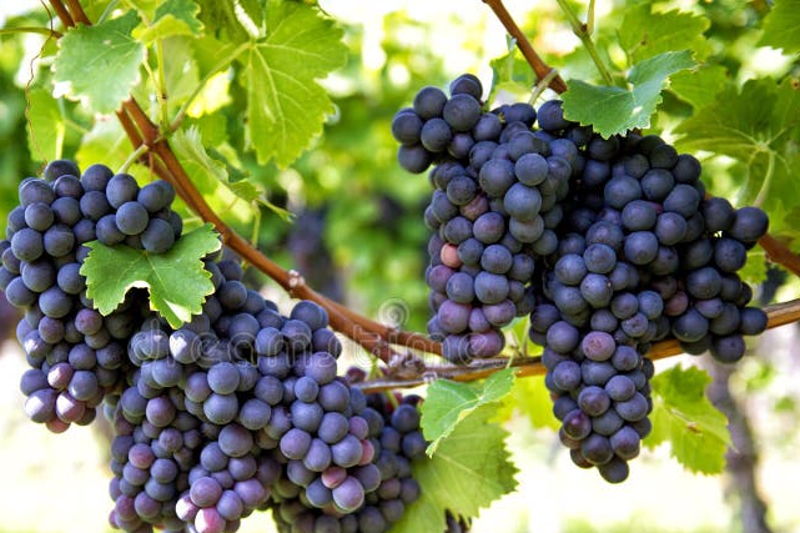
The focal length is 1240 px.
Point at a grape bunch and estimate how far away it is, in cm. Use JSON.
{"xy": [209, 397], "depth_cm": 56.9}
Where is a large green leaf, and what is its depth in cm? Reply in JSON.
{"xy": [459, 457], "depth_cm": 66.3}
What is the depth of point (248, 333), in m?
0.589
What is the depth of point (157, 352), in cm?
56.6
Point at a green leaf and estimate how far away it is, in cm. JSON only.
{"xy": [154, 273], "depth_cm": 56.0}
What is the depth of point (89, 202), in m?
0.571
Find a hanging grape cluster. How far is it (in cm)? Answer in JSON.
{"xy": [575, 254], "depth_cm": 57.7}
